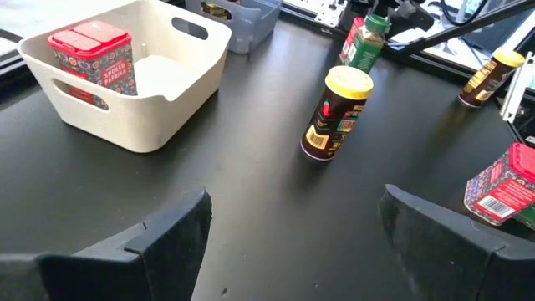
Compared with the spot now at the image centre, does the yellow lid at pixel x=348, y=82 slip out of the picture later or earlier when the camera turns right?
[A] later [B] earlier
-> A
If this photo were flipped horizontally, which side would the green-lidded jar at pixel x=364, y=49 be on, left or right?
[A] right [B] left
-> B
